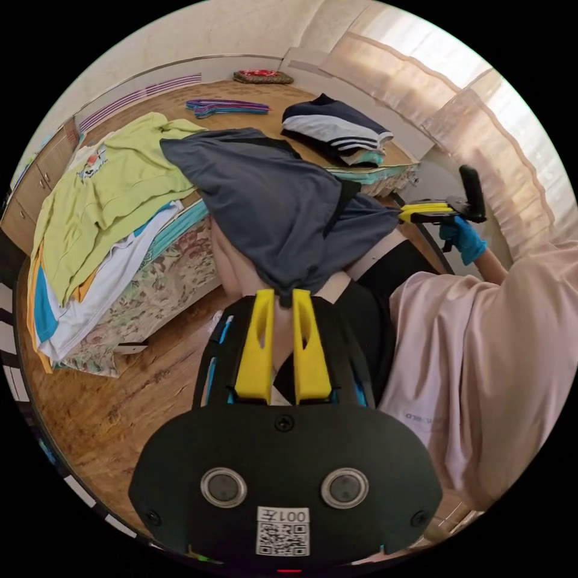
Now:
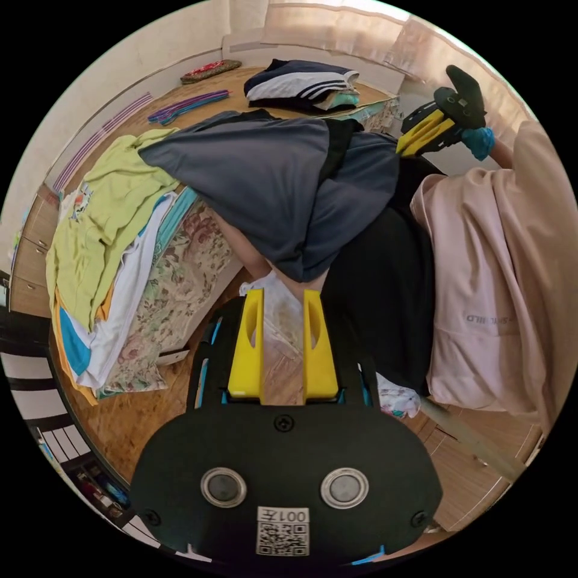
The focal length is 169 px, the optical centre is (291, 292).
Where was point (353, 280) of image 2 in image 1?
hidden
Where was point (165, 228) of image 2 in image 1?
[161, 239]
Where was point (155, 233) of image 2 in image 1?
[150, 240]
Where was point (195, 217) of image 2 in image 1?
[193, 235]
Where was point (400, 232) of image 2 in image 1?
[370, 325]
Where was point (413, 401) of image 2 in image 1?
hidden
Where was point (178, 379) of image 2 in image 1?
[128, 370]
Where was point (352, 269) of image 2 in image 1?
hidden
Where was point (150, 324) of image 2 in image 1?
[120, 319]
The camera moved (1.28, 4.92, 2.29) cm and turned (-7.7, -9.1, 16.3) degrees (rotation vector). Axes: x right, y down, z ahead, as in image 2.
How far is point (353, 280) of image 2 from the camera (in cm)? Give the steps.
Same point in image 1: hidden, so can't triangulate
Estimated depth ≈ 16.6 cm
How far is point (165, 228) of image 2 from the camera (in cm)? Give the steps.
Same point in image 1: (161, 239)
Lens distortion: too large to triangulate
Estimated depth ≈ 23.8 cm
